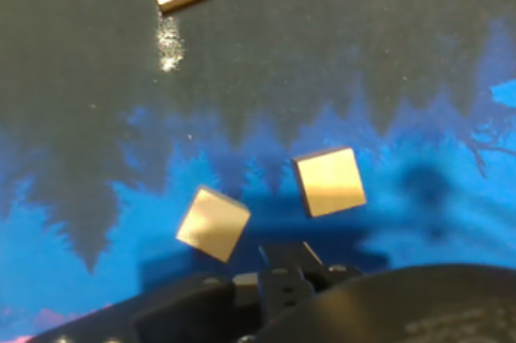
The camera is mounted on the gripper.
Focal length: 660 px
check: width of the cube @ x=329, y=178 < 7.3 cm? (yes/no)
yes
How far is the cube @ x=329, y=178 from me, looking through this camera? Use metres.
0.346 m
